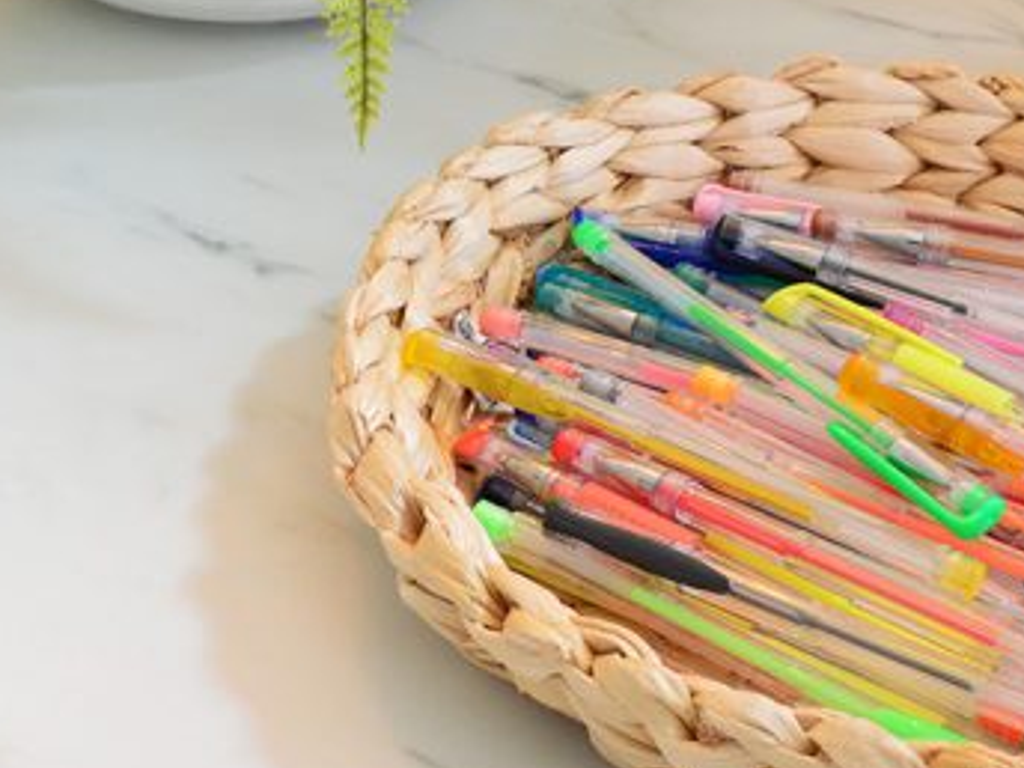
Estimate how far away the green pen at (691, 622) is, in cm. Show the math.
Edges: (472, 515), (963, 743)
Actual size parallel to the image plane ~ 12.5 cm
Size in pixels = sqrt((963 - 472)**2 + (743 - 515)**2) = 541 px
Focal length ~ 2270 px
Distance = focal length * actual size / size in pixels = 2270 * 12.5 / 541 = 52.4 cm
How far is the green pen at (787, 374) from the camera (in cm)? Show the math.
Edges: (571, 230), (994, 530)
Actual size parallel to the image plane ~ 13.8 cm
Size in pixels = sqrt((994 - 571)**2 + (530 - 230)**2) = 519 px
Distance = focal length * actual size / size in pixels = 2270 * 13.8 / 519 = 60.4 cm
